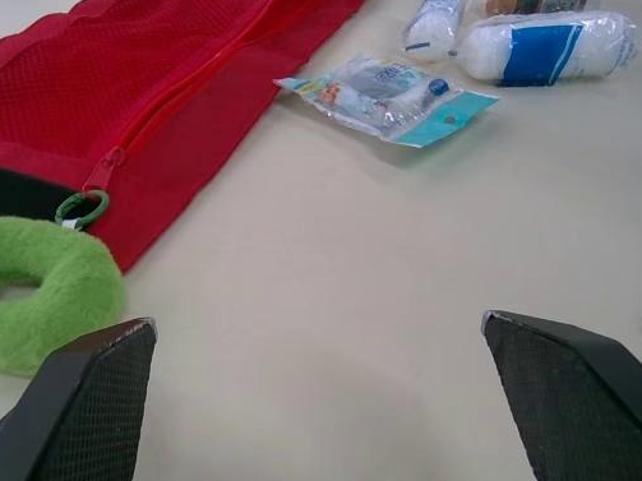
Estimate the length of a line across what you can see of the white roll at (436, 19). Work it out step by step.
Actual size ~ 2.6 cm
Endpoints: (416, 14), (457, 25)
Size in the image = sqrt((457 - 416)**2 + (25 - 14)**2) = 42 px
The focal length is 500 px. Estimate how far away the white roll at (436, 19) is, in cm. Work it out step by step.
Distance = focal length * actual size / size in the image = 500 * 2.6 / 42 = 31.0 cm
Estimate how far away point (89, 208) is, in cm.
19.8
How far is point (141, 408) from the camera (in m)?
0.091
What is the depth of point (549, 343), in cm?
7.9
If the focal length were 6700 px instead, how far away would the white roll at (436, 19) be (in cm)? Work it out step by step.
Distance = focal length * actual size / size in the image = 6700 * 2.6 / 42 = 414.8 cm
